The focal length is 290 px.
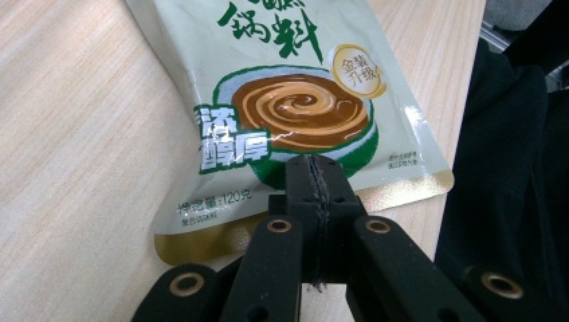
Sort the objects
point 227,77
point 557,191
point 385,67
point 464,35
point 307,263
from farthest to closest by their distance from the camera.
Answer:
1. point 557,191
2. point 464,35
3. point 385,67
4. point 227,77
5. point 307,263

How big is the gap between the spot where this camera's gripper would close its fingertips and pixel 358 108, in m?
0.038

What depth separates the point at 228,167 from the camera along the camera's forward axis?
0.092 m

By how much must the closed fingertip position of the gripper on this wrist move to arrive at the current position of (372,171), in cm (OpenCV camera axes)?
(2.6, -0.3, 0.6)

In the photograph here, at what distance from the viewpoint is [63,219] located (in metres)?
0.098

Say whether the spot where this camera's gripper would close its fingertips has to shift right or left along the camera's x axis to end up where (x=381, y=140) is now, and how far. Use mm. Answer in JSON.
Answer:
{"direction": "right", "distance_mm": 31}

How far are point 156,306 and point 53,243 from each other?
7.1 centimetres

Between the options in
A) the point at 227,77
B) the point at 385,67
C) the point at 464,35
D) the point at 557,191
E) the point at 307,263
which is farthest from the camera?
the point at 557,191

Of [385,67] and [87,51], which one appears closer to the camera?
[87,51]

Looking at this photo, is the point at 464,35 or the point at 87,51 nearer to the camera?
the point at 87,51

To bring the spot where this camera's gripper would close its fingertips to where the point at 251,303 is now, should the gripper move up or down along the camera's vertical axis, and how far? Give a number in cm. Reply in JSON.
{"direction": "down", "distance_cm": 1.6}

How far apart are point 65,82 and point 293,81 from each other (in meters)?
0.087

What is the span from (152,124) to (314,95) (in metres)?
0.065

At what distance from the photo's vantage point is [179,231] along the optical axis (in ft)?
0.302

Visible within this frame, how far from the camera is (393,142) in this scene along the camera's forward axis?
12.6cm

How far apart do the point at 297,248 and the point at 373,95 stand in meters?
0.092

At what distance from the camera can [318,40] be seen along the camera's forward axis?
0.436ft

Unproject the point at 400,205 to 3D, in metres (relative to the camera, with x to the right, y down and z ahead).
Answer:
(0.051, 0.020, 0.128)

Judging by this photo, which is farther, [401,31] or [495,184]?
[495,184]

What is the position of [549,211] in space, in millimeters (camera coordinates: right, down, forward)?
(176, 33, 192)

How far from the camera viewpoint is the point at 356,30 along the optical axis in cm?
14.4

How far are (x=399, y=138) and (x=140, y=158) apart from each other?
0.107 meters

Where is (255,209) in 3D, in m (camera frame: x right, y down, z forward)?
(-0.010, 0.017, 0.099)

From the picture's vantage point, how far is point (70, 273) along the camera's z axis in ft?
0.310

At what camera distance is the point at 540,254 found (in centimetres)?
17.3

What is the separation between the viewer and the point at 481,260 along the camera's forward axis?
18.1 cm

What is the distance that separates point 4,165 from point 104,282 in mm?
52
